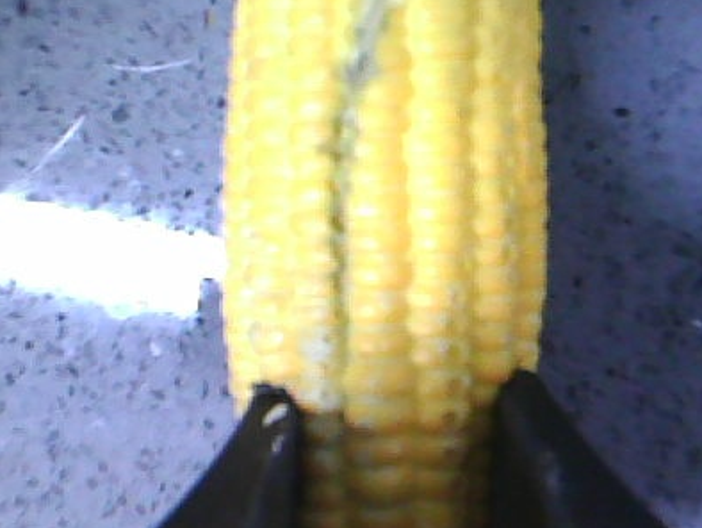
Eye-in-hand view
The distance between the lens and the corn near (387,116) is 105 mm.
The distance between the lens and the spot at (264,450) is 94 mm.
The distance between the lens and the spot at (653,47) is 156 mm.
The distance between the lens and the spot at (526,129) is 113 mm.
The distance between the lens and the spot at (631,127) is 158 mm.
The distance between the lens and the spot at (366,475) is 107 mm.
